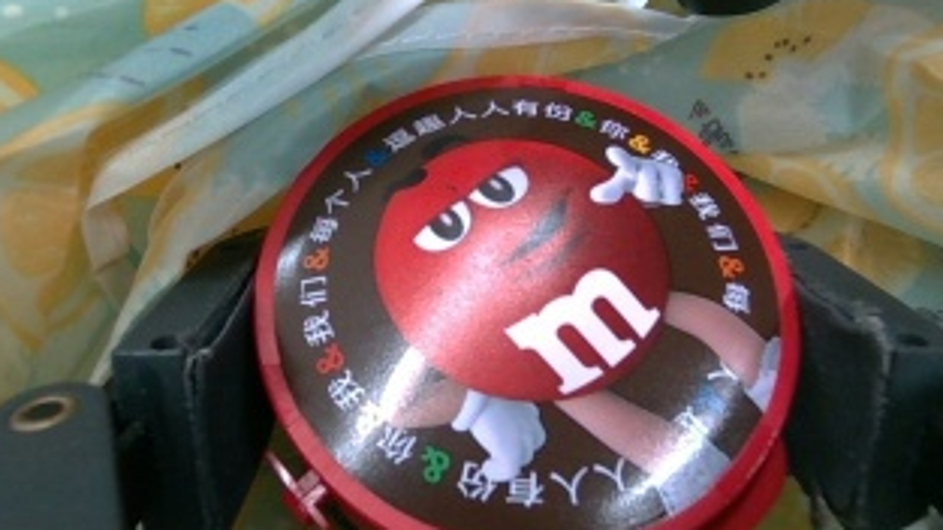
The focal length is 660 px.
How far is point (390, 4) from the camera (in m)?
0.083
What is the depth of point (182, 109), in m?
0.078
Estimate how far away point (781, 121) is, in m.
0.140
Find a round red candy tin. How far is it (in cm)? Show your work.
Pixel: (528, 314)
Opposite edges: (257, 326), (793, 326)
Size in the image = 793 − 257 = 536 px
Real size ≈ 5.6 cm
Depth = focal length × real size / size in the image = 660 × 5.6 / 536 = 6.9 cm
